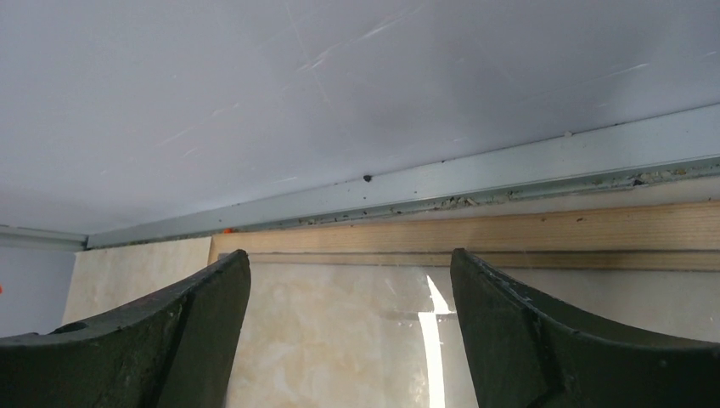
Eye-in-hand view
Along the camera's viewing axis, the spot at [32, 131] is 20.7cm out.
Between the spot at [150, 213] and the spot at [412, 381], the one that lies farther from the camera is the spot at [150, 213].
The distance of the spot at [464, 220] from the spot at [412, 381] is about 8.3cm.
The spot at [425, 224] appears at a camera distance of 18.3cm.
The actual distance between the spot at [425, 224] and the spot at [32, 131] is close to 22.7cm.
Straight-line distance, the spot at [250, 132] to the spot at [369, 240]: 8.7cm.
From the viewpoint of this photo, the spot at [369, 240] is 20.7cm away.
